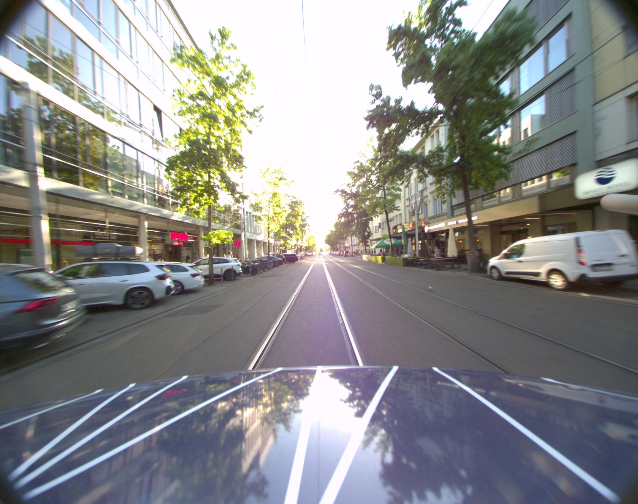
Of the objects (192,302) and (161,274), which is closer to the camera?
(161,274)

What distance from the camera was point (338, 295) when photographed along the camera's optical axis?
27.6 ft

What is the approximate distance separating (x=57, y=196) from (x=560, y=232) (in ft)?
81.7

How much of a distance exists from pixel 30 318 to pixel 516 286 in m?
13.5

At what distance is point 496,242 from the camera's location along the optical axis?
16917 mm

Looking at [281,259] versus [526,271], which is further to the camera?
[281,259]

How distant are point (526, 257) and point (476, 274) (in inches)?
181

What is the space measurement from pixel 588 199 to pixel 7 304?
53.2ft

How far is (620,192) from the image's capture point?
7.64 meters

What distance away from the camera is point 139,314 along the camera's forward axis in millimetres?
7283

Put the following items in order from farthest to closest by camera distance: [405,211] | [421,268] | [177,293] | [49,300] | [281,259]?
[405,211], [281,259], [421,268], [177,293], [49,300]

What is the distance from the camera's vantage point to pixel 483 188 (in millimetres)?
11924

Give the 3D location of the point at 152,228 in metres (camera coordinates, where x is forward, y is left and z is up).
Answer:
(17.21, 12.91, 2.00)

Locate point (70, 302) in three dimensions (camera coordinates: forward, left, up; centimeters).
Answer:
(442, 493, -95)

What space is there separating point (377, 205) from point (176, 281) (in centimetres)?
2318

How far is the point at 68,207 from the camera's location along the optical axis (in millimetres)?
9738

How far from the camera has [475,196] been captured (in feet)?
59.8

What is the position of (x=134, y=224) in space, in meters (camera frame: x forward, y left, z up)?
(14.69, 12.18, 1.98)

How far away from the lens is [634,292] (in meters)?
6.65

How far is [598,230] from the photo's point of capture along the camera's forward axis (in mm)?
10429

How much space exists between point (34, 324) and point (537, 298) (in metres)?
11.7

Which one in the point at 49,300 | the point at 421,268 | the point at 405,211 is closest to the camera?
the point at 49,300

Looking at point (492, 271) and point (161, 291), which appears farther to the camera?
point (492, 271)
